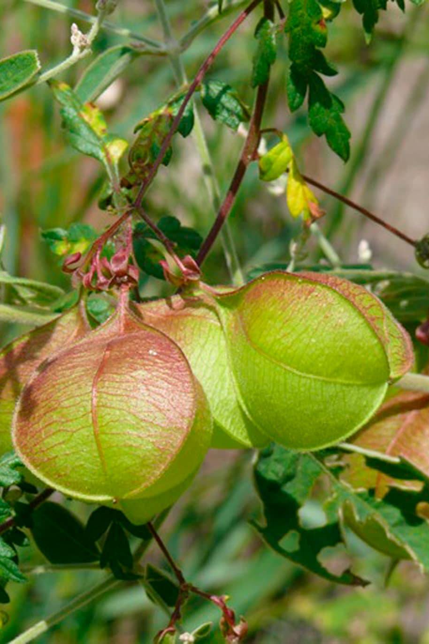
Can you tell me which is farther away, the reddish-tinged seed pod @ (115, 417) or the green leaf @ (286, 505)? the green leaf
From the camera, how far is the thin twig @ (360, 209)? A rough figure will do. 0.25 metres
How far off is the reddish-tinged seed pod @ (115, 417) from the reddish brown stem @ (238, 174)? A rough figure will do. 0.05 metres
how long is the thin twig @ (360, 209)
A rough figure will do. 0.02 metres
Give the depth of the reddish brown stem @ (238, 174) relative to the camera. A rough figure will do. 0.23 metres
